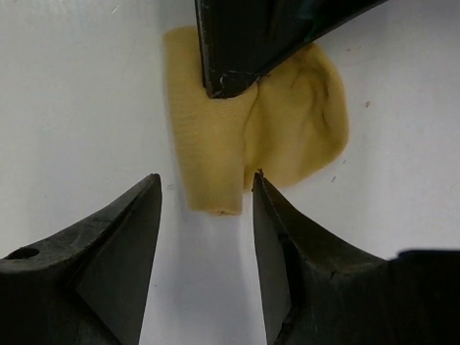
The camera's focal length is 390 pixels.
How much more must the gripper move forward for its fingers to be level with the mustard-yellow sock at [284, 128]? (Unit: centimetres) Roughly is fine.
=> approx. 3 centimetres
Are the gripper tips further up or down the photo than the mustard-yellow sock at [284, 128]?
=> down
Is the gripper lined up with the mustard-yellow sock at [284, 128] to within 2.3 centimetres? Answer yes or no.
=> no
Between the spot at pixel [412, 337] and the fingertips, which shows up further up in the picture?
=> the fingertips
